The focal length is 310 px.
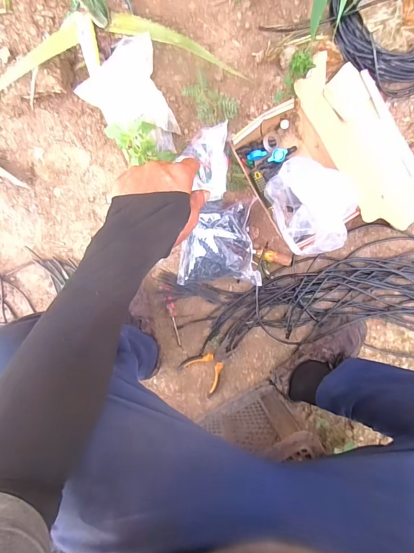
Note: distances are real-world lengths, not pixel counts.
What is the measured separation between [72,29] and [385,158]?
0.736m

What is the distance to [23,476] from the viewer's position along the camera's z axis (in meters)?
0.238

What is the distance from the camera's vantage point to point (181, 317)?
76.0 centimetres

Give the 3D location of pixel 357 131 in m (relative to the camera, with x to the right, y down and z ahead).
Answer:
(0.353, -0.339, 0.721)

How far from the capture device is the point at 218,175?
694 millimetres

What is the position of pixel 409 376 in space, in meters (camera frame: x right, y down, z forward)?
(0.384, 0.191, 0.580)

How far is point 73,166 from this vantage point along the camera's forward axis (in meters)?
0.766

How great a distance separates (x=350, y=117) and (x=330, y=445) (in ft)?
2.614

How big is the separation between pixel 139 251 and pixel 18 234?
2.069 feet

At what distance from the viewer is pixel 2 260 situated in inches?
29.91

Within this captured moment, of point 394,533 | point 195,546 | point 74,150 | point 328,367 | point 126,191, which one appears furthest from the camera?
point 74,150

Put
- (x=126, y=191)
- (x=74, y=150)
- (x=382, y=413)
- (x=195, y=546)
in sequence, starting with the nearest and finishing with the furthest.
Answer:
(x=126, y=191)
(x=195, y=546)
(x=382, y=413)
(x=74, y=150)

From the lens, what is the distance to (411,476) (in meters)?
0.378

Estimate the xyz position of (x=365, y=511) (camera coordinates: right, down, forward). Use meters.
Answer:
(0.196, 0.291, 0.377)

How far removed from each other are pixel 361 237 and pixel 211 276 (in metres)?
0.384

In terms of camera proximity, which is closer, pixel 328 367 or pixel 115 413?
pixel 115 413

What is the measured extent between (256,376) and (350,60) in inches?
31.67

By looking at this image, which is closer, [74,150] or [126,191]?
[126,191]

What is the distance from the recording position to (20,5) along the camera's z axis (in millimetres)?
739

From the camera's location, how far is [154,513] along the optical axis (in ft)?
1.026

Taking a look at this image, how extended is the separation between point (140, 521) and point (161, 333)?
0.480 metres

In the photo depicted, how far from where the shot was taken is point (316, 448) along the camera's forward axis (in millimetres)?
489
